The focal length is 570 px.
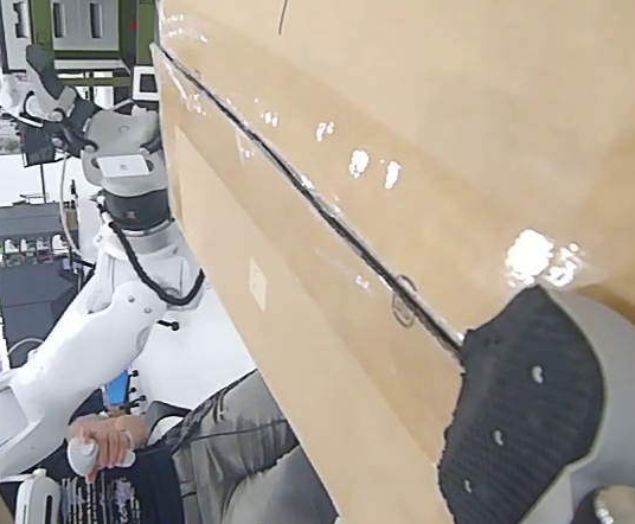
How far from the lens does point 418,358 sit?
0.148m

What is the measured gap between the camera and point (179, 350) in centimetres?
337.8

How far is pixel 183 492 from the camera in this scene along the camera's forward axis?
111.4 centimetres

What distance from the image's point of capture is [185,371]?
130.19 inches

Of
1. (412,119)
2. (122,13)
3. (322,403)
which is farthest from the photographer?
(122,13)

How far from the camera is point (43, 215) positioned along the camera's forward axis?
5.198 meters

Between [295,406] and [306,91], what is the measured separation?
0.423ft

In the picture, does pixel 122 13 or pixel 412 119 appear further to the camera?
pixel 122 13

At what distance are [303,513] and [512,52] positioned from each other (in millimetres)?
979

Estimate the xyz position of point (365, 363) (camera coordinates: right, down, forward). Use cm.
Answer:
(1.5, 3.2, 18.2)

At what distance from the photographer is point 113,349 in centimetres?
53.1

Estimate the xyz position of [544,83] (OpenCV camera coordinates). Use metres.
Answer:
(0.040, -0.032, 0.104)

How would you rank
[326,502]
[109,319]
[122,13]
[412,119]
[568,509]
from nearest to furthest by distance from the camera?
[568,509] < [412,119] < [109,319] < [326,502] < [122,13]

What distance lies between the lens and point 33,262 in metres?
5.129

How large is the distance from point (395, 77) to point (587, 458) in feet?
0.312

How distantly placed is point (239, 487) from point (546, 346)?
109.4 cm

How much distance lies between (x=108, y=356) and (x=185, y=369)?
9.461ft

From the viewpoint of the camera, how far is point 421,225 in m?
0.138

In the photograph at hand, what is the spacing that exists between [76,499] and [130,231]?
34.01 inches

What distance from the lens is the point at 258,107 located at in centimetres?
21.9

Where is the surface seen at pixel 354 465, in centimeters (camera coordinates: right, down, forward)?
(1.3, 7.2, 20.2)

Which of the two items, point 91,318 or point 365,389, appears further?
point 91,318

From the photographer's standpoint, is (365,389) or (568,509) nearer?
(568,509)
